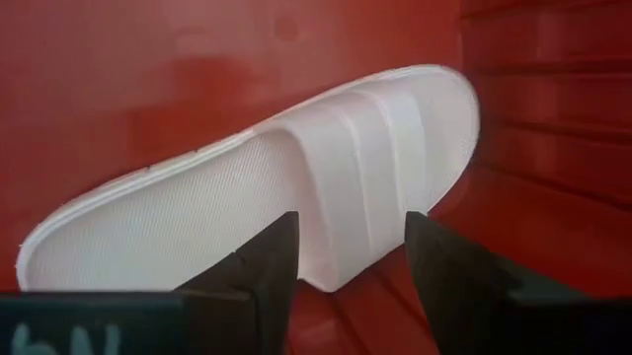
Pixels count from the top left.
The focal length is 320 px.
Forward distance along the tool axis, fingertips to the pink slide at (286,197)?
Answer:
The pink slide at (286,197): 0.055 meters.
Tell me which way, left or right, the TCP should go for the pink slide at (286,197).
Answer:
Looks like left.
